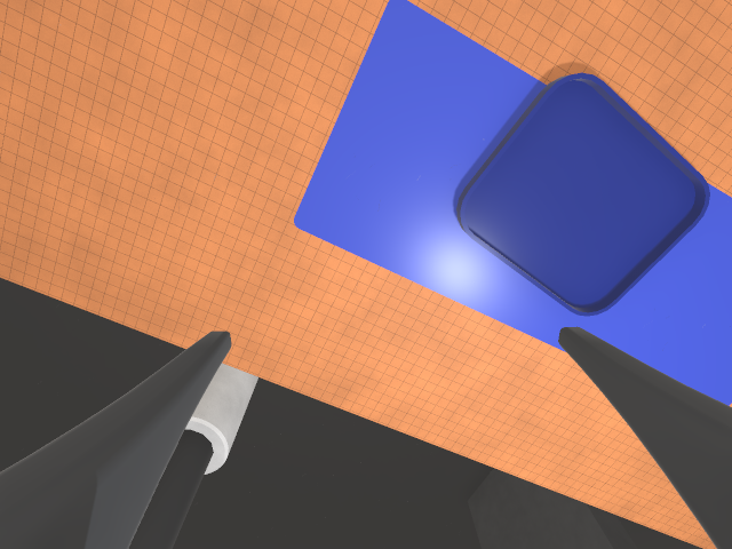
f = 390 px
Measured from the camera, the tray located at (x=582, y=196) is 0.369 meters away.
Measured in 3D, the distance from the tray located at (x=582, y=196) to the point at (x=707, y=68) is 0.141 meters.
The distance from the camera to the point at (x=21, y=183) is 0.357 meters.
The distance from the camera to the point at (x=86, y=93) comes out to 0.332 meters.
